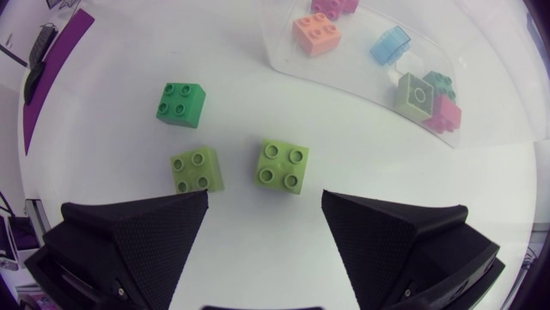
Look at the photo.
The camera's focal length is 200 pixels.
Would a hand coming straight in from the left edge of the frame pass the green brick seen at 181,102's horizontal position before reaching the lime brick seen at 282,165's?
Yes
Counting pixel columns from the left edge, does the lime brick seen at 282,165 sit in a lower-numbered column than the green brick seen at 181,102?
No
